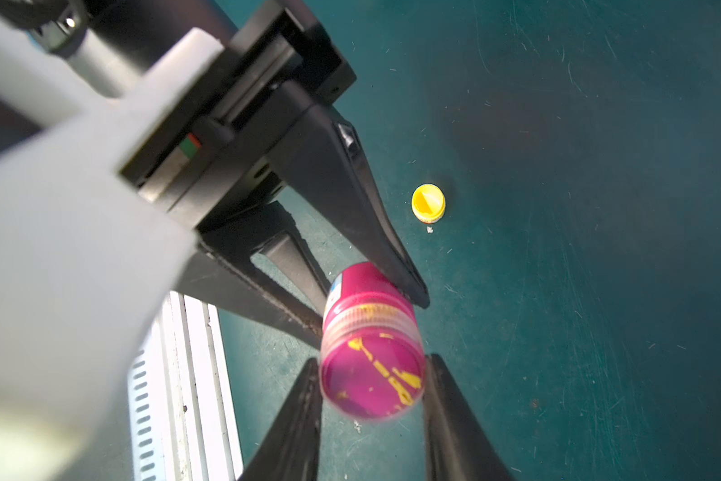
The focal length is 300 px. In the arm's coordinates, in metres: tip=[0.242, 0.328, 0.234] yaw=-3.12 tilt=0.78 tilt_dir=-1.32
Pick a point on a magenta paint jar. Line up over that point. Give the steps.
Magenta paint jar: at (373, 358)
Spot straight below the gripper: (368, 378)
Error right in the image ≈ 0.003 m
Error up in the image ≈ 0.007 m
Image right, in the arm's axes = (cos(yaw), sin(yaw)) = (cos(-3.12), sin(-3.12)) = (-1.000, -0.022)
Image up, in the arm's axes = (-sin(yaw), cos(yaw)) = (0.022, -1.000)
Move = error right * image right + error up * image up = 0.003 * (-1.000, -0.022) + 0.007 * (0.022, -1.000) = (-0.003, -0.007) m
Goal = tip + move = (0.242, 0.328) + (-0.003, -0.007) = (0.239, 0.321) m
Distance to move = sqrt((-0.003)^2 + (-0.007)^2) = 0.008 m
Lined up already (within 0.02 m)? 0.008 < 0.02, so yes
